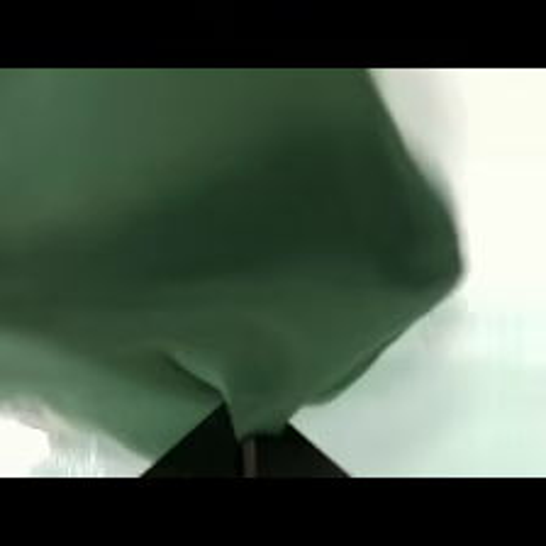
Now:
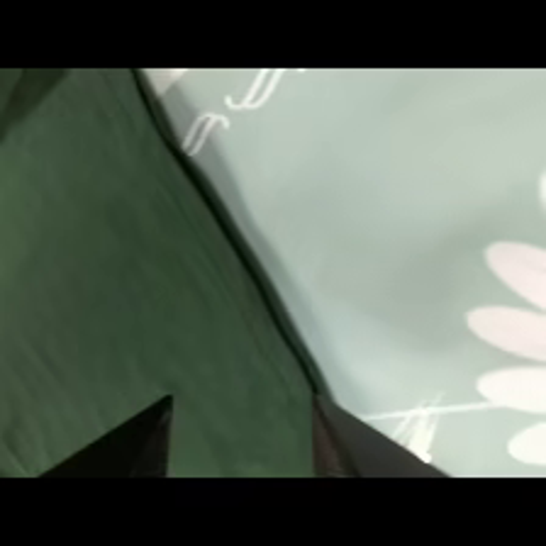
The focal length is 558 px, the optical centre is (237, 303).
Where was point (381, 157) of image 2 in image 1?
out of view
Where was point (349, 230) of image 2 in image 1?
out of view
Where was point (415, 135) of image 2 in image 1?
out of view
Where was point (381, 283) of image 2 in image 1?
out of view
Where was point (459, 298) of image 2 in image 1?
out of view
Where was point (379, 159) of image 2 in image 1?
out of view
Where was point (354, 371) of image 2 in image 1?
out of view
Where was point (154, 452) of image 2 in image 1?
on the gripper
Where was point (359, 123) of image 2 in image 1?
out of view
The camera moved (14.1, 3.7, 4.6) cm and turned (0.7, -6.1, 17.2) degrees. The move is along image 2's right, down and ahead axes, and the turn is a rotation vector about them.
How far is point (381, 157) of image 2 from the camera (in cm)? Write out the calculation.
Same point in image 1: out of view, so can't triangulate
Estimated depth ≈ 15.9 cm
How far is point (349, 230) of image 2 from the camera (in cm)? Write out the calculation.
Same point in image 1: out of view, so can't triangulate
Estimated depth ≈ 17.6 cm
